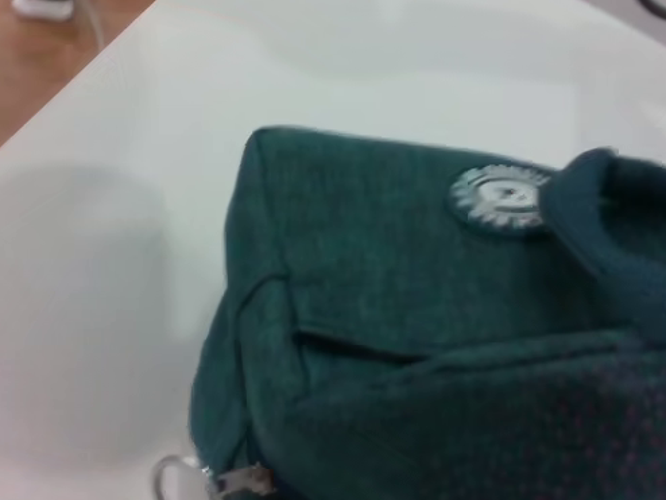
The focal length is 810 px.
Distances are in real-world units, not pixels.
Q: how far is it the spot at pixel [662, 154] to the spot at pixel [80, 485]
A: 41.8 cm
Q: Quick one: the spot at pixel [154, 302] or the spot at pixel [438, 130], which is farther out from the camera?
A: the spot at pixel [438, 130]
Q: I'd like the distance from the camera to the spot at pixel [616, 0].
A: 105.0 cm
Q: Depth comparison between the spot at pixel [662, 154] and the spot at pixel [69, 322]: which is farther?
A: the spot at pixel [662, 154]
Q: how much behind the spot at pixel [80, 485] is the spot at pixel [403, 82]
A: 18.2 cm
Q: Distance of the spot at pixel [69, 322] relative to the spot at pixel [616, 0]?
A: 92.2 cm
